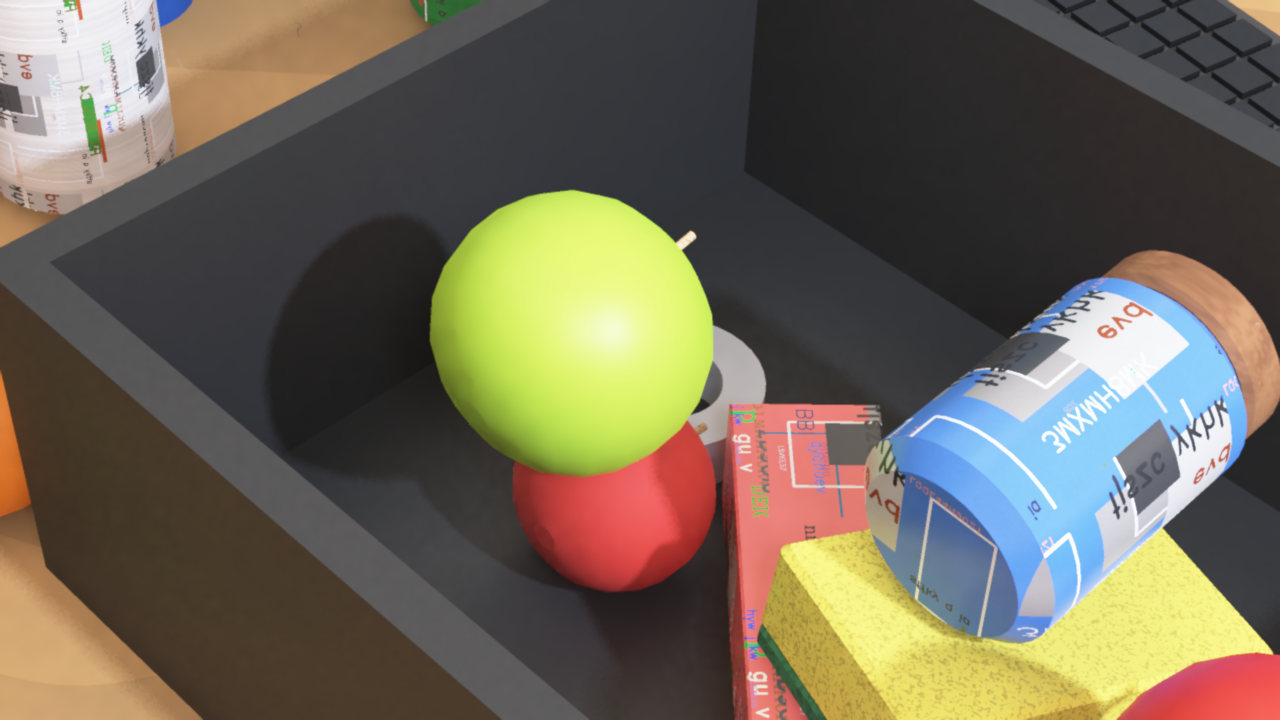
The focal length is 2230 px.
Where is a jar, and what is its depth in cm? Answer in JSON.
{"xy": [1070, 445], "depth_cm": 52.1}
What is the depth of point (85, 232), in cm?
58.6
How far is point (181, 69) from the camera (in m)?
0.840
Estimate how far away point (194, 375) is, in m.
0.642
